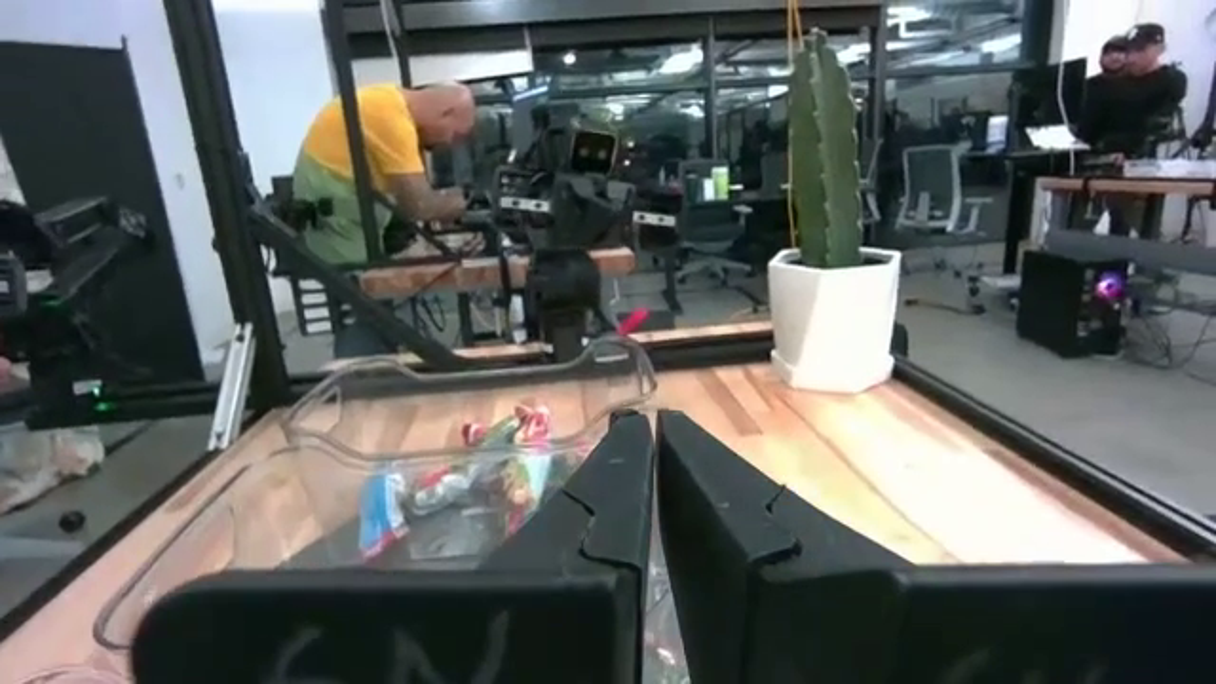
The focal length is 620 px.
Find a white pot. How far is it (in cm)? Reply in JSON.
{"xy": [829, 303], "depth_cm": 63.2}
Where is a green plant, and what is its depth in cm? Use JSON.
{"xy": [825, 173], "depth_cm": 62.8}
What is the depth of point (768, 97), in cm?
475.5
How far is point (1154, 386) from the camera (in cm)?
264.3
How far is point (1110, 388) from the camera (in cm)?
265.8
